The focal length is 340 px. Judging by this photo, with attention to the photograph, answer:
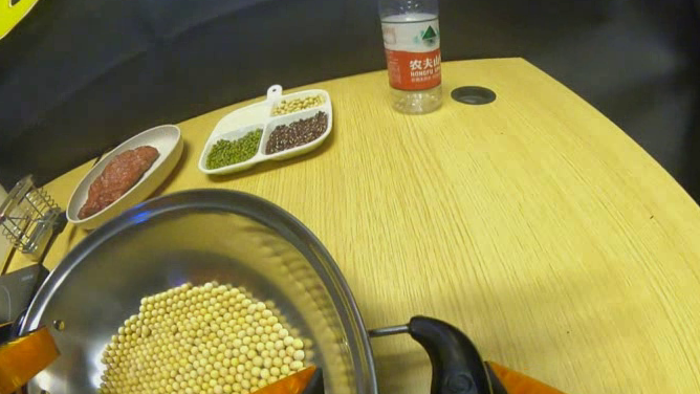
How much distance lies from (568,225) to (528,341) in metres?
0.10

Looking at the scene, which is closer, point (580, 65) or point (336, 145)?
point (336, 145)

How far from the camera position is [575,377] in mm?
124

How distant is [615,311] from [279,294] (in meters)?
0.21

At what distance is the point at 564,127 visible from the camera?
29.9 centimetres

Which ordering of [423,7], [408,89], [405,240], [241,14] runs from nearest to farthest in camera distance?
[405,240] → [423,7] → [408,89] → [241,14]

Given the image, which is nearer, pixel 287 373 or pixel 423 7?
pixel 287 373

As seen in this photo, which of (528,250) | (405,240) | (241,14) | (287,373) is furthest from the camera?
(241,14)

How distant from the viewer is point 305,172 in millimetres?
326

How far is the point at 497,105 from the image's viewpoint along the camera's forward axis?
0.35m

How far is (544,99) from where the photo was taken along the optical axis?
0.35 meters

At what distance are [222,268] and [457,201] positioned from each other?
0.598 feet

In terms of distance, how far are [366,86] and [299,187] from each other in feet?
0.79

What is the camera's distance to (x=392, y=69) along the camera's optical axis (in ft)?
1.13

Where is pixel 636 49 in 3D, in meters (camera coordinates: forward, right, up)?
(0.368, 0.471, 0.317)

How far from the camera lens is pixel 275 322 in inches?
7.55

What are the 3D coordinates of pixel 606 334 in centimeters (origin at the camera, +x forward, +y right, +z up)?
(13.6, 14.6, -8.6)

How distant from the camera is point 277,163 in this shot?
351 millimetres

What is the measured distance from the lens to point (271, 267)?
19.3cm

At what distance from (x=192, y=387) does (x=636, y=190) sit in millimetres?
381

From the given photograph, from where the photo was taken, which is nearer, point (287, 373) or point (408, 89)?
point (287, 373)

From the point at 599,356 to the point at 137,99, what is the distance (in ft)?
2.30

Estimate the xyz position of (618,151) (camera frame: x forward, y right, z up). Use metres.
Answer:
(0.254, 0.261, 0.062)
